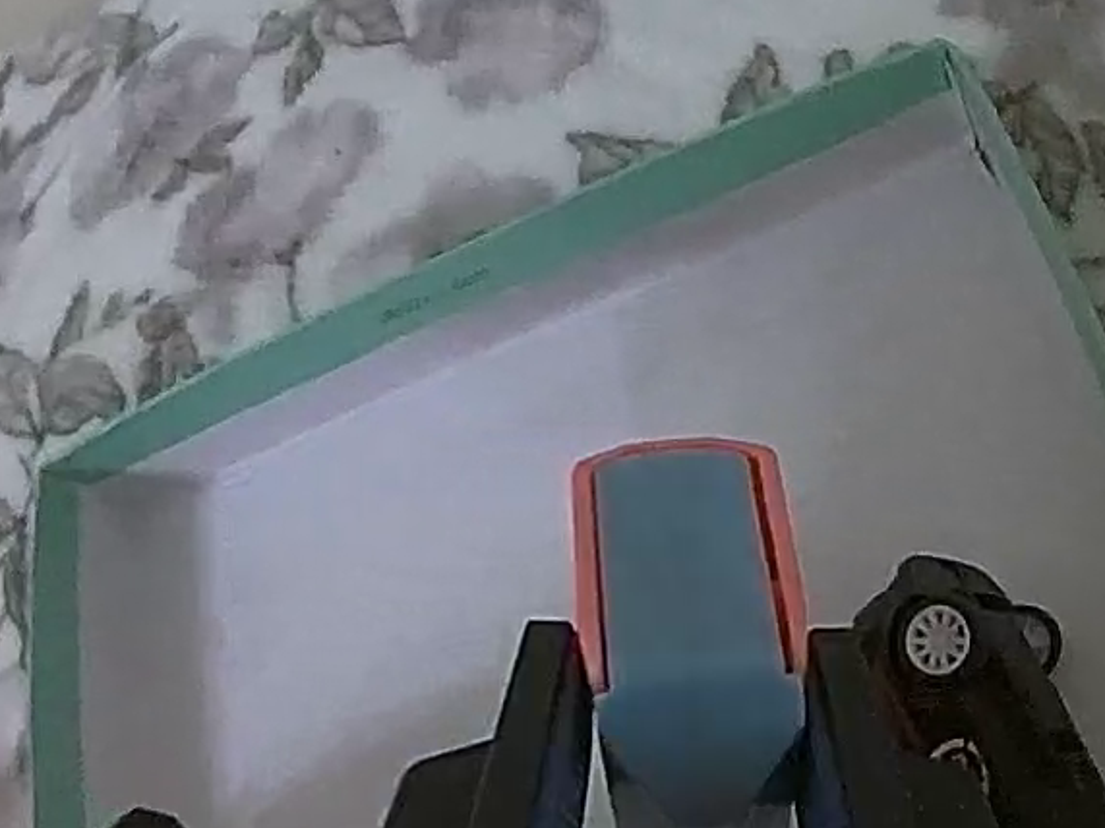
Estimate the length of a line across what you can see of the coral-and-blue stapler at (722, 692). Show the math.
Physical size: about 1.9 cm
Endpoints: (597, 716), (803, 678)
Size in pixels = sqrt((803 - 597)^2 + (716 - 678)^2) = 209 px
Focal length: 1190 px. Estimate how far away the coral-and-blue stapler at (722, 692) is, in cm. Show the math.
Depth = focal length * physical size / size in pixels = 1190 * 1.9 / 209 = 10.8 cm
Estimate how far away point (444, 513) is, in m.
0.24
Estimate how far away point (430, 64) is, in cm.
31.0
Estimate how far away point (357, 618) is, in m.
0.24
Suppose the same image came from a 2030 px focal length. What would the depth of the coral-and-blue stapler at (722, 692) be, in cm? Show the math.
Depth = focal length * physical size / size in pixels = 2030 * 1.9 / 209 = 18.5 cm
